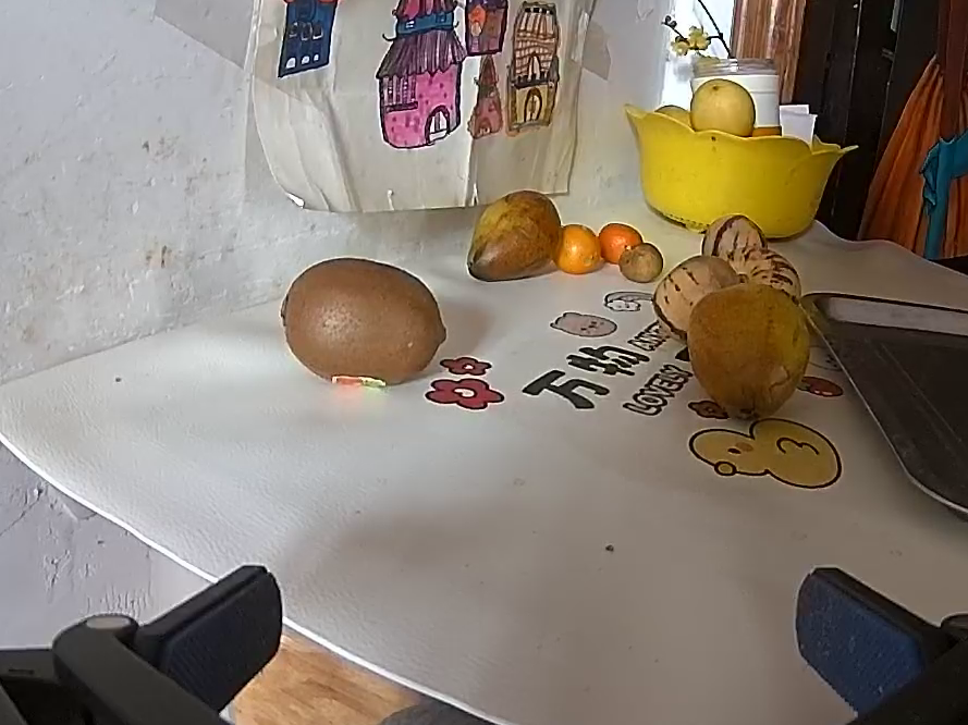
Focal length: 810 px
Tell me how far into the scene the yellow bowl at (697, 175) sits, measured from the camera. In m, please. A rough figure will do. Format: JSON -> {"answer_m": 0.66}
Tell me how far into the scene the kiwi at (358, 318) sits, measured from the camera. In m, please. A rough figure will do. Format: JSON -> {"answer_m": 0.29}
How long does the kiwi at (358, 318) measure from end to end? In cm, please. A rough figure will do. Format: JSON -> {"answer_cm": 6}
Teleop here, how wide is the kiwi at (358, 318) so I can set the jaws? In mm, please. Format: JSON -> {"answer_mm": 45}
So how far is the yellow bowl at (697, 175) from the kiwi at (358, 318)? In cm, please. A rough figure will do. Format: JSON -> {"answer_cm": 45}
